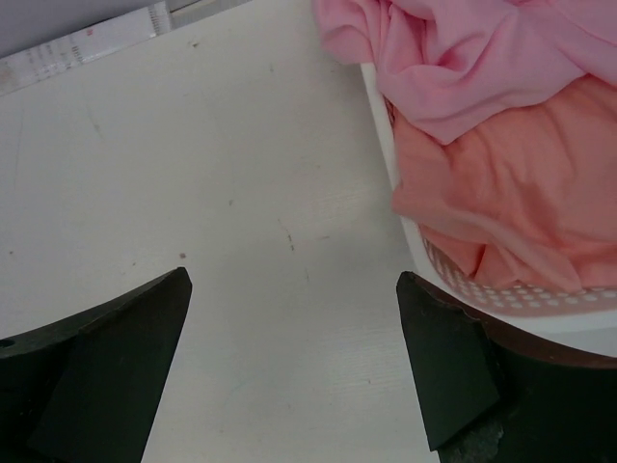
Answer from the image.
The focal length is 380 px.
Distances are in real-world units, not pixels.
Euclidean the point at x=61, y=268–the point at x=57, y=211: 62 millimeters.
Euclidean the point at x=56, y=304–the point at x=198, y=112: 262 millimeters.
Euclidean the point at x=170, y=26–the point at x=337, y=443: 443 millimeters.
